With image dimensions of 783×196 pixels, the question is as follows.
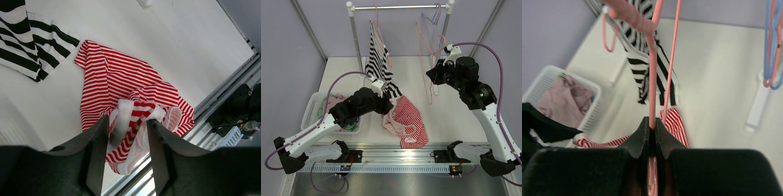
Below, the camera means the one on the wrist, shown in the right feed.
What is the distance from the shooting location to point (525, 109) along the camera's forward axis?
25.5cm

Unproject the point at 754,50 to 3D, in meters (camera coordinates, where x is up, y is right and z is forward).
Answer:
(0.172, 0.353, 0.557)

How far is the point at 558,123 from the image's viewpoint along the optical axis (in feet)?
0.98

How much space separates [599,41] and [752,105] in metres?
0.73

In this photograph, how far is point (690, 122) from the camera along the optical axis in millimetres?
528

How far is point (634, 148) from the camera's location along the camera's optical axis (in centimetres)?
7.8

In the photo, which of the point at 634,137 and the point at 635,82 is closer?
the point at 634,137

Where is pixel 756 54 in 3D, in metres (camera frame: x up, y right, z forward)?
(0.159, 0.357, 0.550)

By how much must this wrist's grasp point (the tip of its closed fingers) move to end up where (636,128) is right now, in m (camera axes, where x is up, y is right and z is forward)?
(-0.082, -0.062, 0.426)

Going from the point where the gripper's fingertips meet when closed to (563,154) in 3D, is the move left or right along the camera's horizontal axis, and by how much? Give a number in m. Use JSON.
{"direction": "left", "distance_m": 0.017}

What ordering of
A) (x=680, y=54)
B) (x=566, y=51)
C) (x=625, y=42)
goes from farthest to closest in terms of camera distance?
(x=566, y=51)
(x=680, y=54)
(x=625, y=42)

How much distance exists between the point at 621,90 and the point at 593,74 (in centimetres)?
18.6

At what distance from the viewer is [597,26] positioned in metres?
0.85

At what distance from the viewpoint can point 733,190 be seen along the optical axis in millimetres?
28

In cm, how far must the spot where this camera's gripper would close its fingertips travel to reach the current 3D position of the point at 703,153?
11.7

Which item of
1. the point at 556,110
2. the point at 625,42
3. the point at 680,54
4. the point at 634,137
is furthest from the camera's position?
the point at 680,54

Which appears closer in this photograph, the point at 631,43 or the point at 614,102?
the point at 631,43

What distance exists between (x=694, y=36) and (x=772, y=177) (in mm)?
695

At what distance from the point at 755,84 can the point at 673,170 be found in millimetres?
585

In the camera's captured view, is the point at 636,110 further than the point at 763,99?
Yes

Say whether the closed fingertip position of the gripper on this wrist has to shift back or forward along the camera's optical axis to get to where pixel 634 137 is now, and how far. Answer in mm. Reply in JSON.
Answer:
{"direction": "back", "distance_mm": 55}

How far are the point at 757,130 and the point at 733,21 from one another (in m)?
0.41

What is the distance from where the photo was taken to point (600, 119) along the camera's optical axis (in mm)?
632

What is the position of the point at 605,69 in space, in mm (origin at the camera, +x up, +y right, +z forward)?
(136, -223, 722)

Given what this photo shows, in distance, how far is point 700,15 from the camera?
63.7 cm

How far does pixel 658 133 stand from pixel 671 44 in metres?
0.63

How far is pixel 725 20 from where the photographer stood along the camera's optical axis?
2.005 feet
